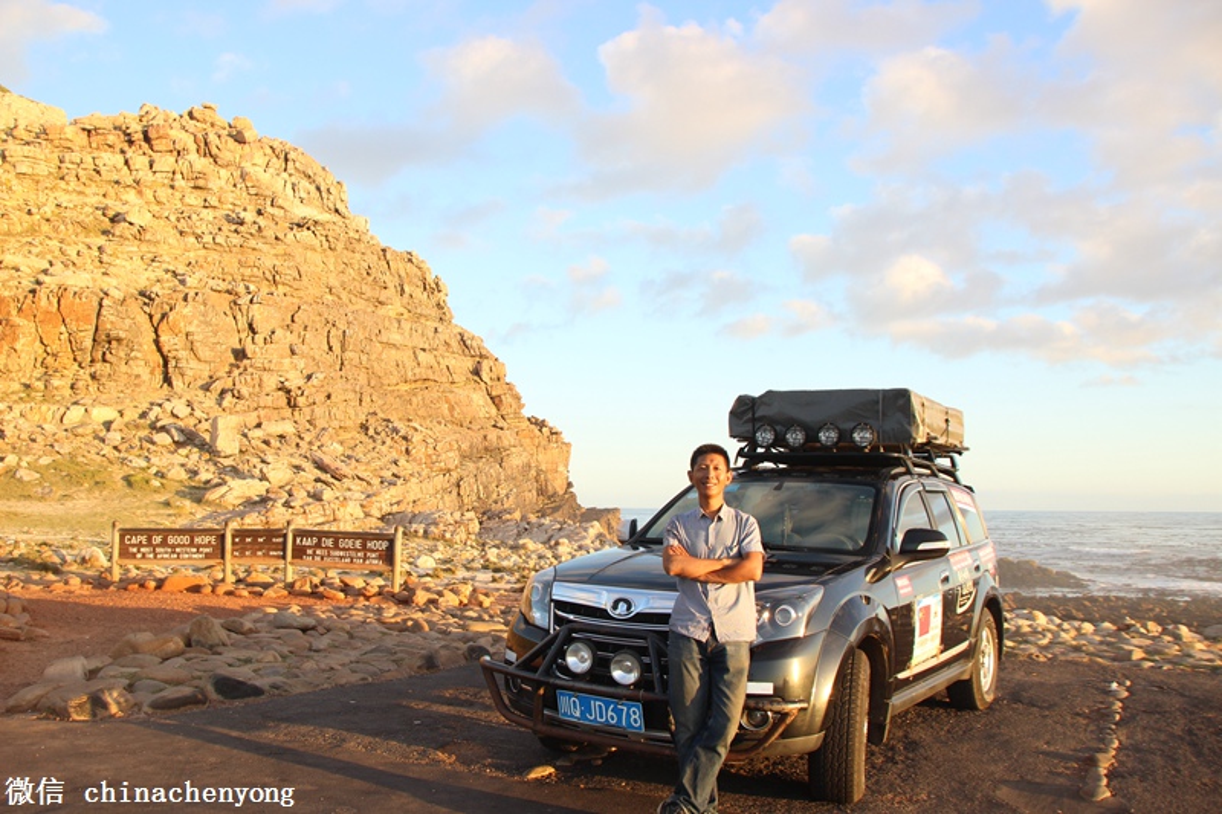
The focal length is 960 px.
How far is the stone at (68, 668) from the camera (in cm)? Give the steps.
Edge pixels: (42, 675), (88, 668)
Real size ≈ 41.2 cm
Size in the image = √((88 − 42)² + (675 − 668)²) = 47 px
Distance from the camera = focal length × real size / size in the image = 960 × 41.2 / 47 = 841.5 cm
